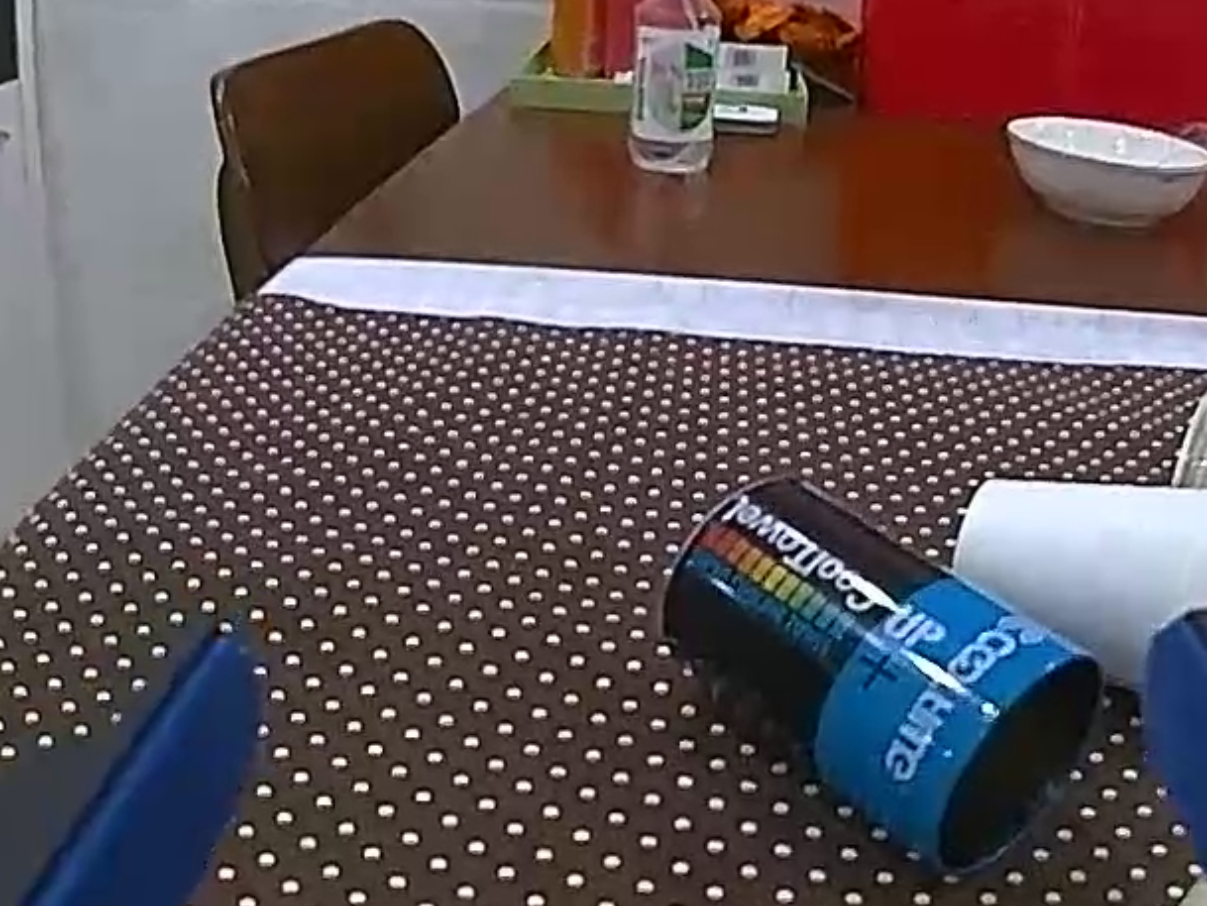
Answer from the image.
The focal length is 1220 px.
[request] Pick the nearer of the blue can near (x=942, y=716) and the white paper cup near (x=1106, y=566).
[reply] the blue can
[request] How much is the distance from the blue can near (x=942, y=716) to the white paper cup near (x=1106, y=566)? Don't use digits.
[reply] ninety-seven millimetres
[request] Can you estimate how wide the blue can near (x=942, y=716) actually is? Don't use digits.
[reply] fifty-seven millimetres
